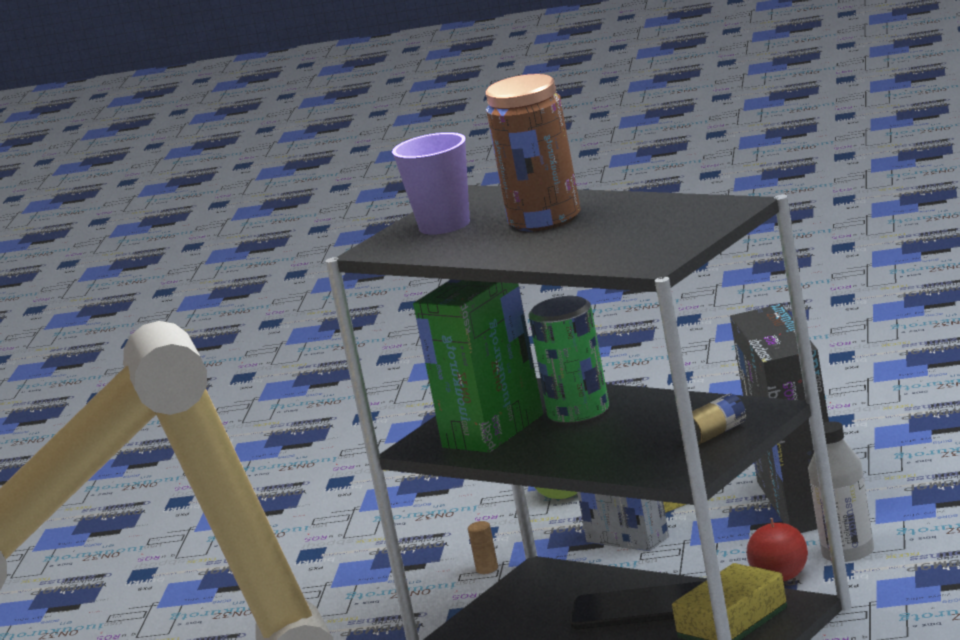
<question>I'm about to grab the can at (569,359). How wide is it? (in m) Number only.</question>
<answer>0.06</answer>
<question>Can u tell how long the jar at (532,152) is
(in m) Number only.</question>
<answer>0.16</answer>
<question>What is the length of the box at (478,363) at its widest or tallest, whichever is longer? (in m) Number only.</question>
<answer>0.18</answer>
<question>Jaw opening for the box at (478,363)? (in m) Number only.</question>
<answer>0.12</answer>
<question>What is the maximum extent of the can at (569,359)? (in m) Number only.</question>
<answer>0.13</answer>
